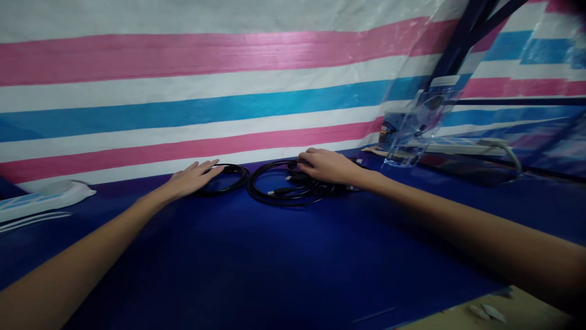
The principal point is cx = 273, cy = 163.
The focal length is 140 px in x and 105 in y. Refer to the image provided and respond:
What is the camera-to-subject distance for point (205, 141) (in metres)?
0.436

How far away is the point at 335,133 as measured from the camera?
17.99 inches

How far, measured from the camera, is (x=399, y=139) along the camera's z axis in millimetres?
363

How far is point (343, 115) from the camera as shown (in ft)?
1.369

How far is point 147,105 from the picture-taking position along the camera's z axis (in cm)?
33.1

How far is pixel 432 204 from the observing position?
0.528 feet

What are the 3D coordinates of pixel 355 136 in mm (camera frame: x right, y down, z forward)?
(268, -119, 472)

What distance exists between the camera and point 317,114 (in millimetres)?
407

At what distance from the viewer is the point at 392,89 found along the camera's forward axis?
1.371 ft

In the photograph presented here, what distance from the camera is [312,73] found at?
0.358m

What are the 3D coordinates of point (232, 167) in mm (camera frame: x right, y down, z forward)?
(-111, 13, 381)

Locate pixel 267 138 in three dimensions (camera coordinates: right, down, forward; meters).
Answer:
(-0.019, -0.105, 0.448)

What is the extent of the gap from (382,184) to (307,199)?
12.2cm

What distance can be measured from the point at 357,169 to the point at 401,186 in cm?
5.6

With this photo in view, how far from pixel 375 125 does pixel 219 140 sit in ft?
1.680

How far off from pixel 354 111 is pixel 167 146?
1.845 ft
